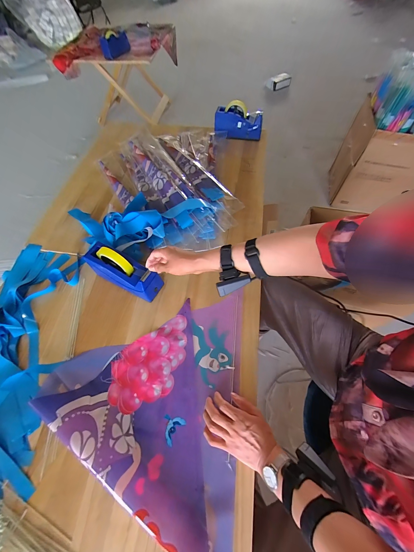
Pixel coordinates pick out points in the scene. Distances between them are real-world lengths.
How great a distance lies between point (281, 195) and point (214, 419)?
171.5 cm

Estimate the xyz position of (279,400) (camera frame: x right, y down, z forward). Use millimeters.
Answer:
(313, 537, 937)

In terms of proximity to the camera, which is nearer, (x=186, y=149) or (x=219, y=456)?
(x=219, y=456)

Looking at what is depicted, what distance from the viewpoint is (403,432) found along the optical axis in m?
0.213

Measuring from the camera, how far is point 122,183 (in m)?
0.835

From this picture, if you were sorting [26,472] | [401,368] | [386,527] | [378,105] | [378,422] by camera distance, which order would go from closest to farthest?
[401,368] < [378,422] < [386,527] < [26,472] < [378,105]

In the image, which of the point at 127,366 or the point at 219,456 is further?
the point at 127,366

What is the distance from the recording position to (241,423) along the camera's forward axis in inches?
16.57

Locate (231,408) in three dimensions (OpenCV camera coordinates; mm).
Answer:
(50, 266, 436)

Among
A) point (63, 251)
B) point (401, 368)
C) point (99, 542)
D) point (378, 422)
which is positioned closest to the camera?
point (401, 368)

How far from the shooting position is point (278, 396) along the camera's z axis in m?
0.942

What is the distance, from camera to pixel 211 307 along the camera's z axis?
595 mm

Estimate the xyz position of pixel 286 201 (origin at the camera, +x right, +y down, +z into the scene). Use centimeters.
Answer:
(65.4, -61.2, 178.8)

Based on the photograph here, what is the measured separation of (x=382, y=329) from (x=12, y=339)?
47.39 inches

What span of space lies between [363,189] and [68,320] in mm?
1744

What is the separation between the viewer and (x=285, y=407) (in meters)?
0.926

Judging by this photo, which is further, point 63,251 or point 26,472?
point 63,251

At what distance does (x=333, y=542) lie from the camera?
0.276 m

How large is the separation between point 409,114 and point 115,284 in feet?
4.876

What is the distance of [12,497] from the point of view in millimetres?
427

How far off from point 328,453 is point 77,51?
2.723 m

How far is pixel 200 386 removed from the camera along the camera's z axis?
50.4 centimetres

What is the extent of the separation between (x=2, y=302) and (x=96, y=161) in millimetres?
659
